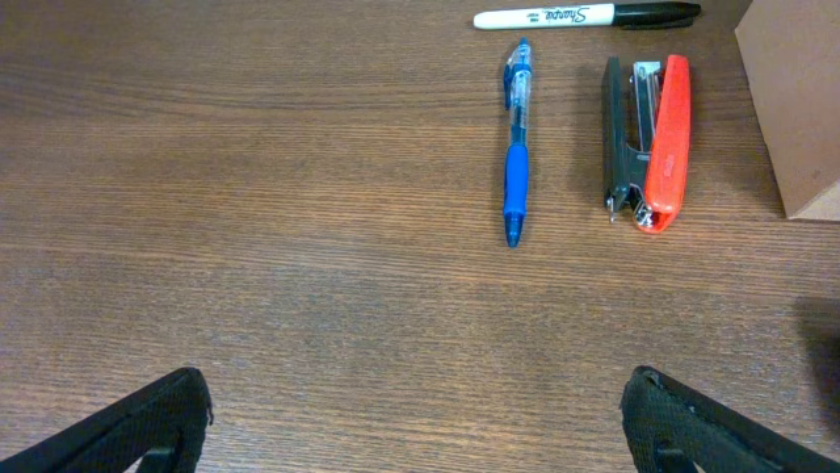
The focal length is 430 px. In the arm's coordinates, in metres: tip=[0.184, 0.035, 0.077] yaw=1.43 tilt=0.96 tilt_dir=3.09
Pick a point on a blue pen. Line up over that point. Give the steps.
Blue pen: at (517, 70)
Going straight down, the gripper lands at: (445, 425)
Gap right in the picture ≈ 0.046 m
Gap up in the picture ≈ 0.192 m
Picture right, in the arm's axes = (cos(yaw), sin(yaw)) = (cos(1.43), sin(1.43)) = (0.140, 0.990)
Picture up, in the arm's axes = (-sin(yaw), cos(yaw)) = (-0.990, 0.140)
Move = gap right · picture right + gap up · picture up = 0.046 · (0.140, 0.990) + 0.192 · (-0.990, 0.140) = (-0.184, 0.072) m
Target = tip + move = (0.184, 0.035) + (-0.184, 0.072) = (0.000, 0.107) m
Distance to move = √((-0.184)² + 0.072²) = 0.198 m
Already lined up (within 0.02 m)? 0.198 ≥ 0.02, so no
